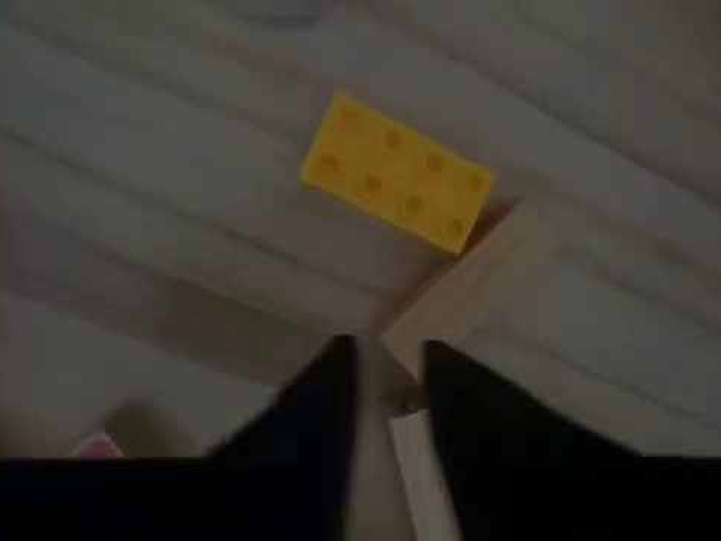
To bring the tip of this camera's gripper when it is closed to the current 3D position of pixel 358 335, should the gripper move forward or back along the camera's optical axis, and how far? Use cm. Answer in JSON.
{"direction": "forward", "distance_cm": 8.2}

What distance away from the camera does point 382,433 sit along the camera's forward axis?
0.646 ft

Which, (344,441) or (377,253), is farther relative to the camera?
(377,253)

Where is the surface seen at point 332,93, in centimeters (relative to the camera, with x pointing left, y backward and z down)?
(1.1, -18.1, -6.6)

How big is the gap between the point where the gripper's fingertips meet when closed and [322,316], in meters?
0.08

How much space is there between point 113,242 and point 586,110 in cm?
19.1

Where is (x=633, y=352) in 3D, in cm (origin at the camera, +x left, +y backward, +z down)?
(-11.8, -21.3, 3.6)

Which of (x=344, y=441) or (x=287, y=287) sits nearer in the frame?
(x=344, y=441)

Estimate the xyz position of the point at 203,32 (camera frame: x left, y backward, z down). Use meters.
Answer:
(0.056, -0.171, -0.085)

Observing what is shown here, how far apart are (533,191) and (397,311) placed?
74 millimetres

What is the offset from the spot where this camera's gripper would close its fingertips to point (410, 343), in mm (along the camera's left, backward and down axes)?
(-12, -74, 8)

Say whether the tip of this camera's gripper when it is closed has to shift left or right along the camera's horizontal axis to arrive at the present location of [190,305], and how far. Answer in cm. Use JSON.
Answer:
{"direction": "left", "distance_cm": 7.1}

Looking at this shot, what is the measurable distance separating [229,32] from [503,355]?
0.537ft

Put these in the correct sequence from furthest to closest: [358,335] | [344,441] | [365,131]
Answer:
[358,335], [365,131], [344,441]

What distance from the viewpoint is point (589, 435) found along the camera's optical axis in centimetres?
6.5

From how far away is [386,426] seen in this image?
0.20m

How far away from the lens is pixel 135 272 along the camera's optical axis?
6.88 inches

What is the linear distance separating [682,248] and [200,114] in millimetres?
206

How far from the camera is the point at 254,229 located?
18.1 cm

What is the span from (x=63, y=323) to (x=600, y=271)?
212mm

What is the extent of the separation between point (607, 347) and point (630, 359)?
0.041 feet

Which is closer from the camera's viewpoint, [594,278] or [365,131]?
[365,131]

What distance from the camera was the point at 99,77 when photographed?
6.56 inches

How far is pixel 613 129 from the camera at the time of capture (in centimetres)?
20.2

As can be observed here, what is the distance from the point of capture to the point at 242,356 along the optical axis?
184mm

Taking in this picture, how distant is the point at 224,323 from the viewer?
18.2 cm

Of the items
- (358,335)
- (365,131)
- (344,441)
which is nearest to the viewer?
(344,441)
